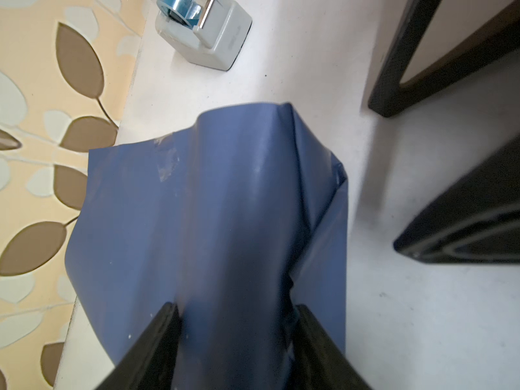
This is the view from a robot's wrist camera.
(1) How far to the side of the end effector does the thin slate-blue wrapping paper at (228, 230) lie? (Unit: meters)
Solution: left: 0.003
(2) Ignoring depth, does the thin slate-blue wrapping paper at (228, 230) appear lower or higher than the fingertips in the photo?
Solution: higher
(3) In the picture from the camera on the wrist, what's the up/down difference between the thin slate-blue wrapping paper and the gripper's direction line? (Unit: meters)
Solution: up: 0.031
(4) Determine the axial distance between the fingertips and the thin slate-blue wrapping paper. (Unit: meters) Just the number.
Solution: 0.018
